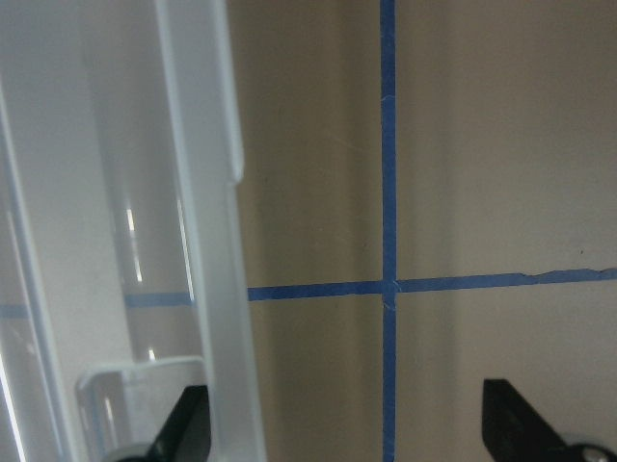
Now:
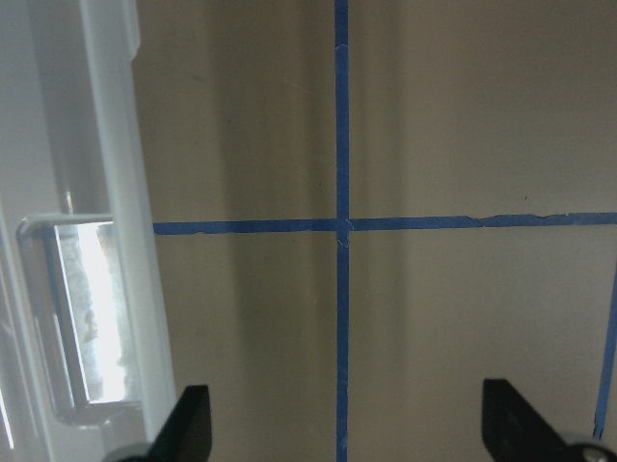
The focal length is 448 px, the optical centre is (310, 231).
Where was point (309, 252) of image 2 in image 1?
[353, 317]
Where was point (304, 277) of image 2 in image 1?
[347, 344]
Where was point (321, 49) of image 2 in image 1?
[366, 101]
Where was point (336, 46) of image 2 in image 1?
[383, 98]
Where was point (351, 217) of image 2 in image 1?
[398, 278]
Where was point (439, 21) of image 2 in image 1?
[491, 70]
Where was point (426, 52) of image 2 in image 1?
[478, 102]
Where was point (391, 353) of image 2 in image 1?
[441, 420]
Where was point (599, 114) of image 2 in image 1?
out of view
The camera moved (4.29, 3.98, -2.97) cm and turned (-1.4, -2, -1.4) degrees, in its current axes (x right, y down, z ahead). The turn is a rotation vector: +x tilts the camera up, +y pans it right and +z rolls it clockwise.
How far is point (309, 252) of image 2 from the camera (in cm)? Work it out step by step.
Same point in image 1: (353, 317)
Lens distortion: small
With the camera's turn undone = (353, 317) rotated by (1.4, 2, 1.4) degrees = (367, 307)
Parallax in x = 367 − 309 = 58 px
Pixels from centre = 367 − 310 = 57 px
Depth = (focal length × move right − pixels from centre × move ahead) ÷ parallax = (448 × 4.29 − 57 × (-2.97)) ÷ 58 = (1921.92 − (-169.29)) ÷ 58 = 2091.21 ÷ 58 = 36.1 cm
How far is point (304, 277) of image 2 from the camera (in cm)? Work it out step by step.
Same point in image 1: (347, 344)
Lens distortion: small
With the camera's turn undone = (347, 344) rotated by (1.4, 2, 1.4) degrees = (360, 334)
Parallax in y = 334 − 277 = 57 px
Pixels from centre = 334 − 231 = 103 px
Depth = (focal length × move down − pixels from centre × move ahead) ÷ parallax = (448 × 3.98 − 103 × (-2.97)) ÷ 57 = (1783.04 − (-305.91)) ÷ 57 = 2088.95 ÷ 57 = 36.6 cm
